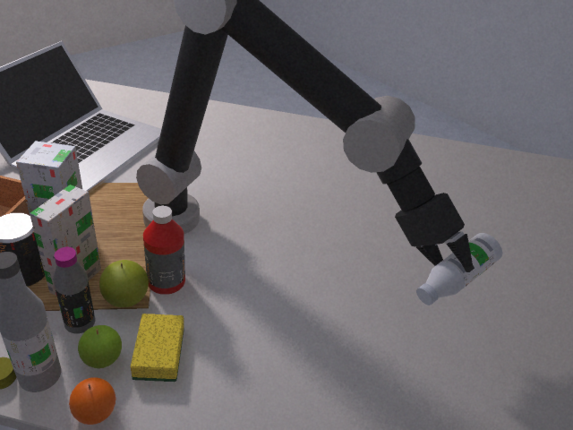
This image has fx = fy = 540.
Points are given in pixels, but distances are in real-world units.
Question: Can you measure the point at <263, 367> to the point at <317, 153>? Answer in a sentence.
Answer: I'd say 63.9 centimeters.

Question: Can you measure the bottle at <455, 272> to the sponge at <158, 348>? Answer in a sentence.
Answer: I'd say 45.6 centimeters.

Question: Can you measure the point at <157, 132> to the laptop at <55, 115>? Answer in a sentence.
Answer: I'd say 24.3 centimeters.

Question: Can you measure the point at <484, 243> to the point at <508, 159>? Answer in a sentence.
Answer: I'd say 61.4 centimeters.

